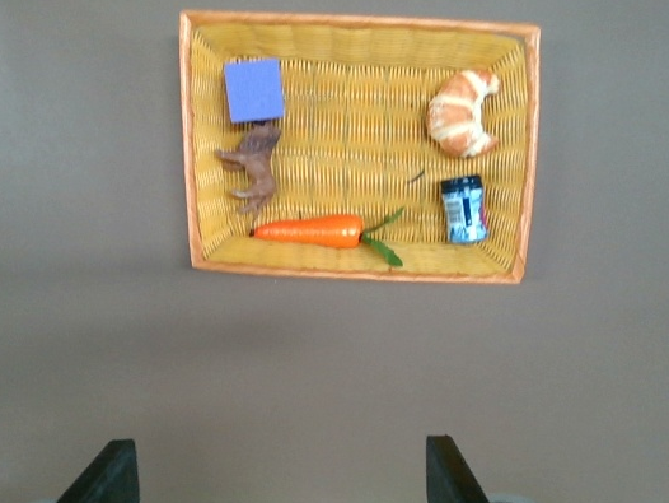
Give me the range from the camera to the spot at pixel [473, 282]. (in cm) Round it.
59 centimetres
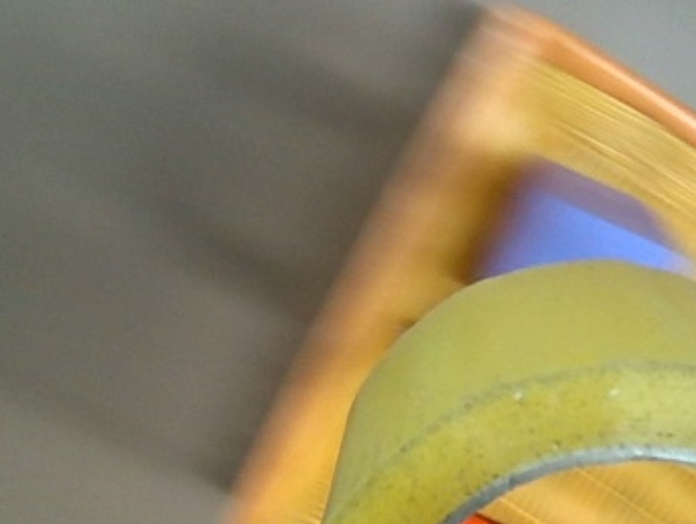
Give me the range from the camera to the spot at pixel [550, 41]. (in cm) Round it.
28 centimetres
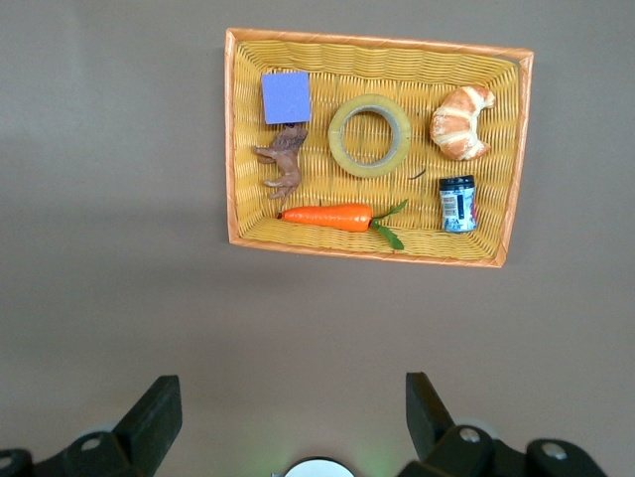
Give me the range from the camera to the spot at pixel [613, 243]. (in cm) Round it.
58 centimetres
